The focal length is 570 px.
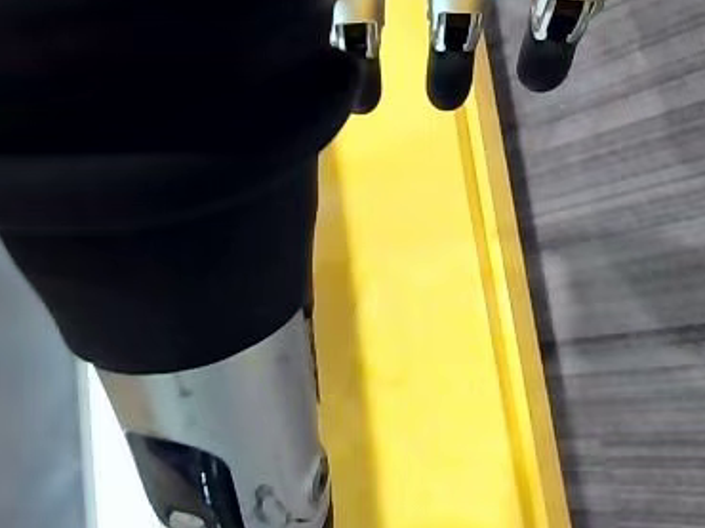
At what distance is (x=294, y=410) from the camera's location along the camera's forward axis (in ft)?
0.236

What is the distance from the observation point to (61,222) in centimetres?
5.2

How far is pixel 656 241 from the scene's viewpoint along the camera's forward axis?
1.929ft

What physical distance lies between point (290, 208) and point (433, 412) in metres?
0.449

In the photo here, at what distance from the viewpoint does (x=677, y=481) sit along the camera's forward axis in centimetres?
57.7

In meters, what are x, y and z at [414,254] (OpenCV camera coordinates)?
(0.054, -0.009, 0.502)

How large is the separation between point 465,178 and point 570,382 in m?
0.293

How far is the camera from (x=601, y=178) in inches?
24.40

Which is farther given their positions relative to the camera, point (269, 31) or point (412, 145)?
point (412, 145)

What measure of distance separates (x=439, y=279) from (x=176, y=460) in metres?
0.430

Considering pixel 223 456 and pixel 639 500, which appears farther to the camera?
pixel 639 500

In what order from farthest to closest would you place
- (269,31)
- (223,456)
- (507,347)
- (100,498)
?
(100,498) → (507,347) → (223,456) → (269,31)

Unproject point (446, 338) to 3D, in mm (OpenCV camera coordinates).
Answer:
(78, 60, 481)

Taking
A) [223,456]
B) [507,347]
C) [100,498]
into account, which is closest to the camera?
[223,456]

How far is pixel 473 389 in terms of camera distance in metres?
0.465

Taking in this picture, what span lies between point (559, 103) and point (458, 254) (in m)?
0.283

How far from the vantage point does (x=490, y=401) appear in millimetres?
456

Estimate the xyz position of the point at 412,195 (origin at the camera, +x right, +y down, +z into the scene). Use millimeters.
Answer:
(53, -61, 505)

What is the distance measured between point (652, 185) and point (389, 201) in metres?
0.286

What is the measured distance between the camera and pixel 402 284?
1.662 feet

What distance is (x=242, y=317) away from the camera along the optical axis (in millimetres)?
62

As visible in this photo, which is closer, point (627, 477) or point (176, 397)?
point (176, 397)
